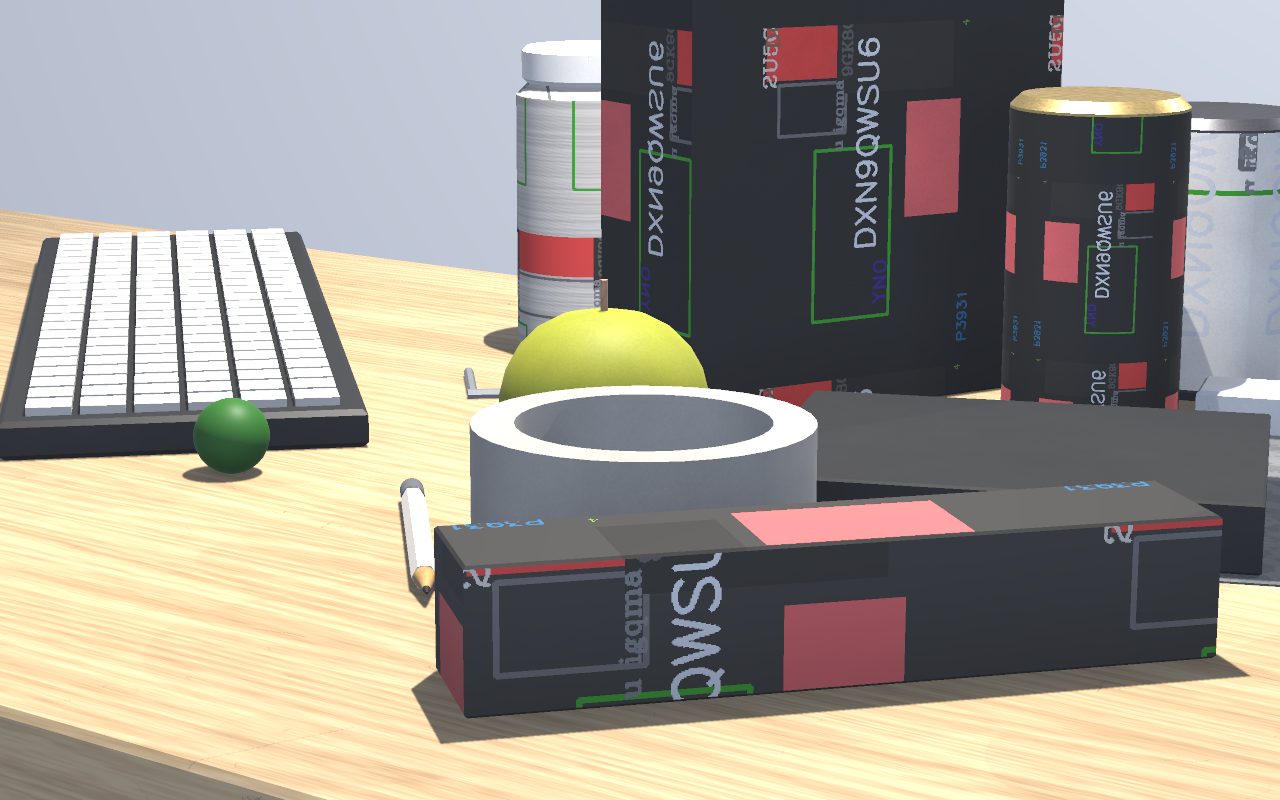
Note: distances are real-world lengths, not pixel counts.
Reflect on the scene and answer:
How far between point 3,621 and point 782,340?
351 mm

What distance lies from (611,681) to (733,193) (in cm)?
33.6

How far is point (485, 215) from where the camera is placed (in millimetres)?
3920

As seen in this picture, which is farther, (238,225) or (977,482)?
(238,225)

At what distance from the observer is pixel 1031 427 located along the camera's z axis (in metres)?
0.890

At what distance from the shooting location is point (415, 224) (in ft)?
12.978

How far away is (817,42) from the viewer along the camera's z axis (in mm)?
982

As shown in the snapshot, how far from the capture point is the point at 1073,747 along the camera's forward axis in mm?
649

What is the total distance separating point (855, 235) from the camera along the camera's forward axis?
1007 mm

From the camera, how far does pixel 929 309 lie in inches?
40.62

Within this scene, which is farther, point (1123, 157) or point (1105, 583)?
point (1123, 157)

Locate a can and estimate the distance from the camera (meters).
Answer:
(1095, 246), 0.959 meters

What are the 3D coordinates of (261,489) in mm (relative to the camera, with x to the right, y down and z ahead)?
(-128, 30, 898)

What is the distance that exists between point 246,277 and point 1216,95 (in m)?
2.573

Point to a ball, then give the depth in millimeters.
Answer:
(231, 435), 905 millimeters

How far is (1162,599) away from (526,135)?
45.8cm

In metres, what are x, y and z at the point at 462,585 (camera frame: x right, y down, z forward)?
(-0.044, 0.046, 0.661)

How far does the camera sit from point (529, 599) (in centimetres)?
66.5
